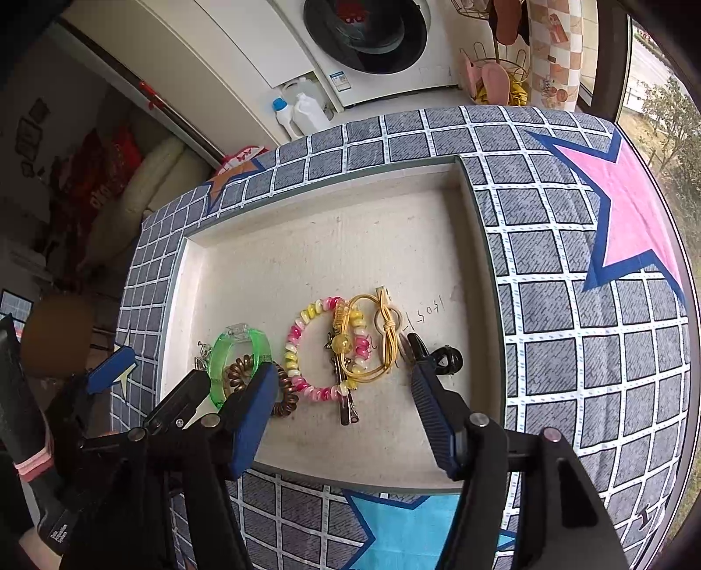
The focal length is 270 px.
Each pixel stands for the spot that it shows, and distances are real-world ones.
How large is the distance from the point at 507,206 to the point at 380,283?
116mm

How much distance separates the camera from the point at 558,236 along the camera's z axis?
0.146m

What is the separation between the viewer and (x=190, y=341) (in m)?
0.260

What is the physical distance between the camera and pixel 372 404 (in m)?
0.167

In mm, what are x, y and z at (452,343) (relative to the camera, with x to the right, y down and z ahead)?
(69, 27, 158)

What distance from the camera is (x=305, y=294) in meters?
0.212

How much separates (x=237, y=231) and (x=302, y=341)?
0.467 ft

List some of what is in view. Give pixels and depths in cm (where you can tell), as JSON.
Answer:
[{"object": "checked counter", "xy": [570, 307], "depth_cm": 13.1}, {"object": "bead bracelet", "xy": [307, 351]}]

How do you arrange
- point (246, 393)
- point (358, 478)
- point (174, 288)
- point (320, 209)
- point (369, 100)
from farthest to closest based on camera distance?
point (369, 100), point (174, 288), point (320, 209), point (358, 478), point (246, 393)

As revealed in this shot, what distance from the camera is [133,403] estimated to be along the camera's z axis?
0.292 metres

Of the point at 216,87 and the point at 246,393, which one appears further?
the point at 216,87

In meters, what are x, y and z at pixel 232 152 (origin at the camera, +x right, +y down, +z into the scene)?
(-0.484, -0.645, 0.987)

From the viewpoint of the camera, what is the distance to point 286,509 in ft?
0.548

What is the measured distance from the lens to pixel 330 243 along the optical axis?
218mm

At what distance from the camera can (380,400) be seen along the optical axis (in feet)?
0.543

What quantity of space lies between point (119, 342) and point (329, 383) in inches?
16.49

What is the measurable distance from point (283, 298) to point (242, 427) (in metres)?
0.153

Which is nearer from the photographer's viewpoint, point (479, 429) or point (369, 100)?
point (479, 429)
